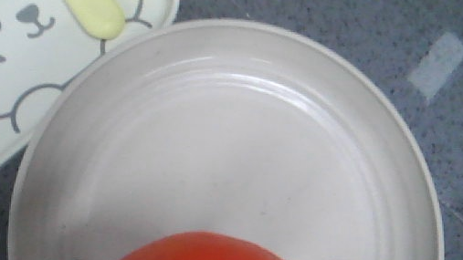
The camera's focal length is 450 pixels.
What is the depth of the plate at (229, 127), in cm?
20.8
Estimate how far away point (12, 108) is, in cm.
21.2
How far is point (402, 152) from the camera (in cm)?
22.4
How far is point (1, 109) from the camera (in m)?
0.21
